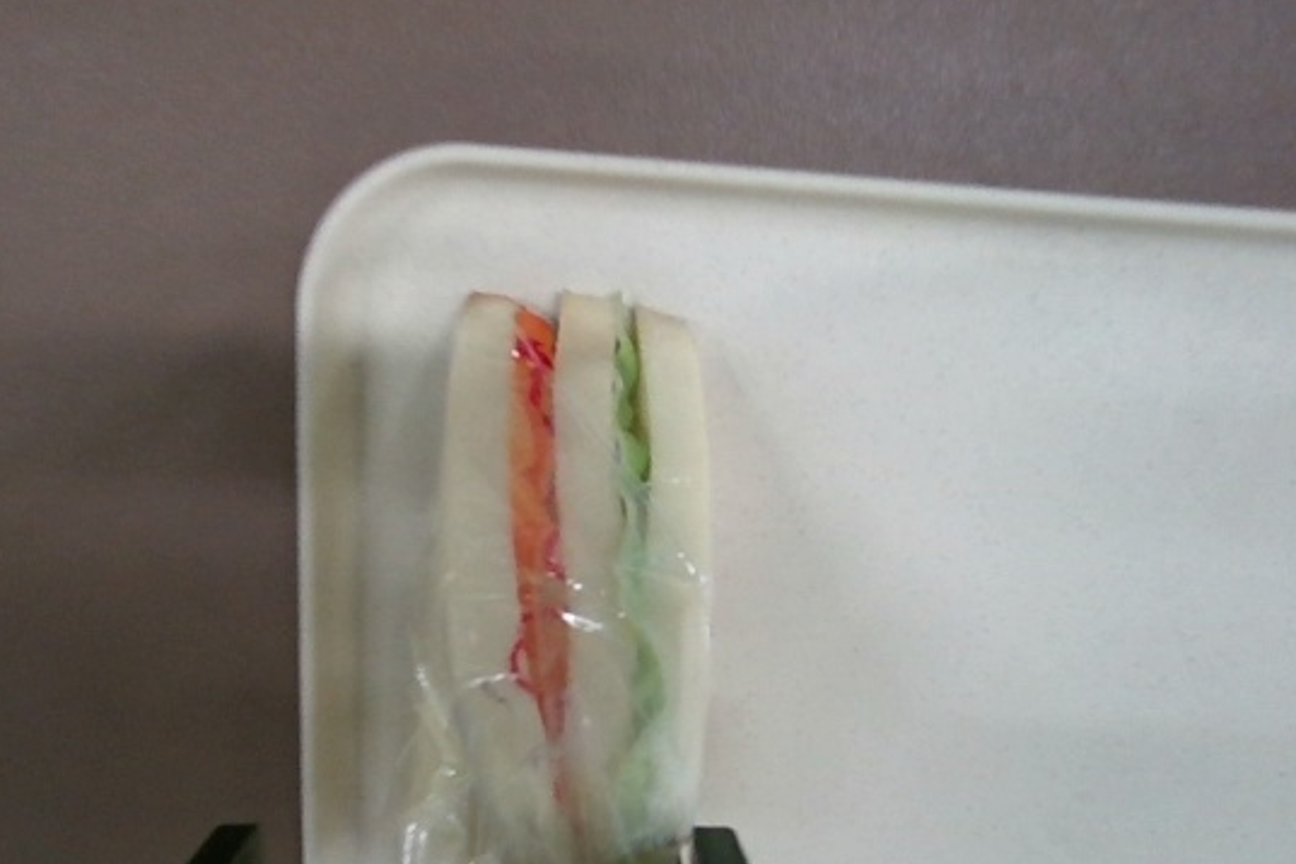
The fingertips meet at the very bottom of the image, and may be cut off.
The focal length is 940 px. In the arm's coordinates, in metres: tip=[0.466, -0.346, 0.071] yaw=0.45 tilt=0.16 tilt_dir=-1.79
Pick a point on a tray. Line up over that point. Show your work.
Tray: pixel (1014, 423)
Spot straight below the gripper: (482, 857)
Error right in the picture ≈ 0.106 m
Error up in the picture ≈ 0.067 m
Picture right, in the arm's axes = (cos(yaw), sin(yaw)) = (cos(0.45), sin(0.45)) = (0.900, 0.435)
Picture up, in the arm's axes = (-sin(yaw), cos(yaw)) = (-0.435, 0.900)
Move = error right × picture right + error up × picture up = 0.106 × (0.900, 0.435) + 0.067 × (-0.435, 0.900) = (0.066, 0.106) m
Target = tip + move = (0.466, -0.346) + (0.066, 0.106) = (0.532, -0.240) m
Distance to move = √(0.066² + 0.106²) = 0.125 m
Lined up before moving (within 0.02 m)? 0.125 ≥ 0.02, so no
